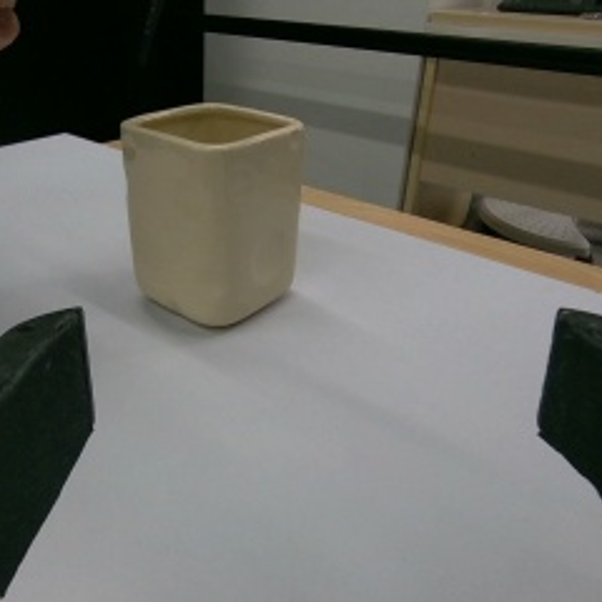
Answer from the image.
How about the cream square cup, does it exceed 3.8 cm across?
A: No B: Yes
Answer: B
